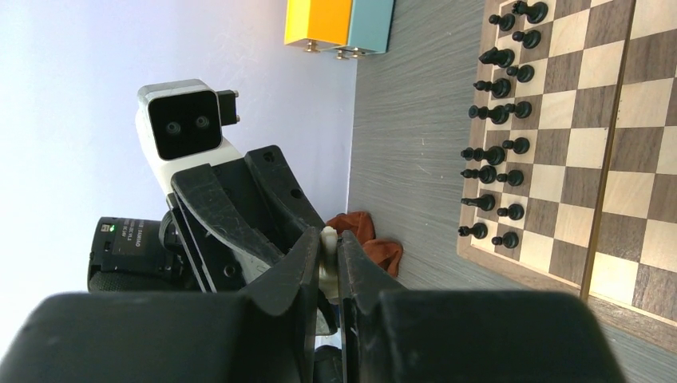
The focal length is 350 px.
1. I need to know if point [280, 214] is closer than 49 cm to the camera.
yes
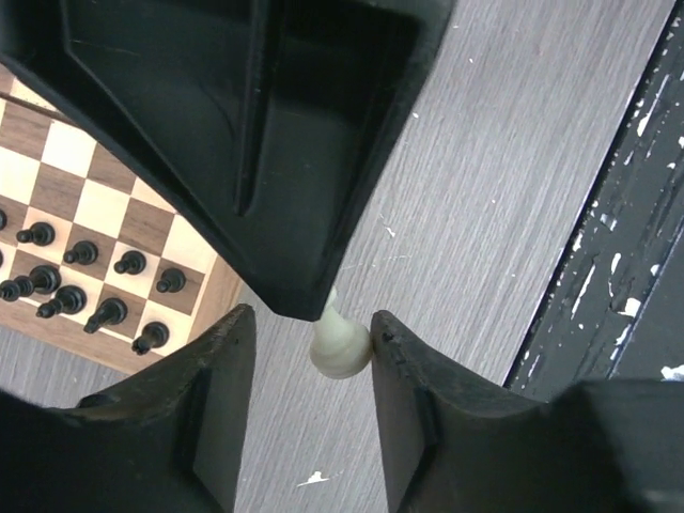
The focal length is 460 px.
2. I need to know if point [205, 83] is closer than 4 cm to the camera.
no
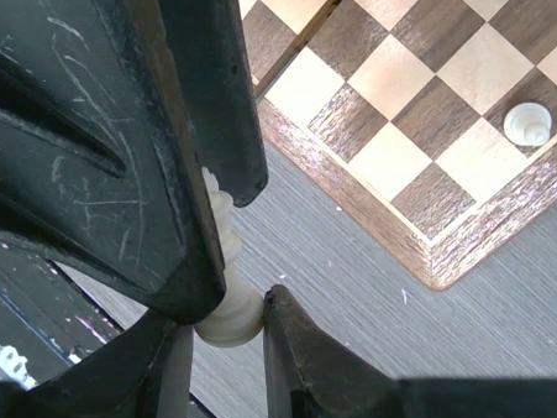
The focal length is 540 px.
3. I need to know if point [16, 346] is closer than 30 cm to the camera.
no
